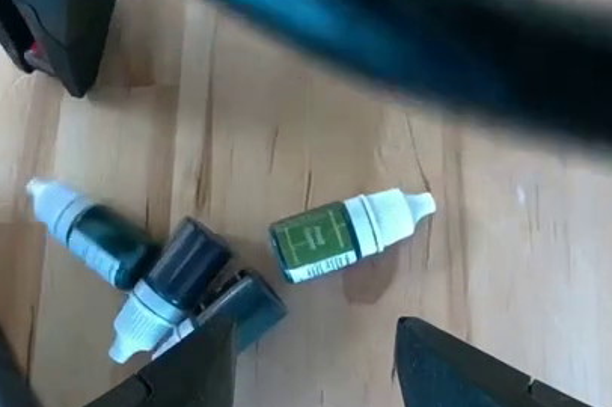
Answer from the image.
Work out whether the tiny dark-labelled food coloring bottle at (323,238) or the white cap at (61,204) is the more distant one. the white cap
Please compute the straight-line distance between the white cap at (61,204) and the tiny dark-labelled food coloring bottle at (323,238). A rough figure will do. 3 inches
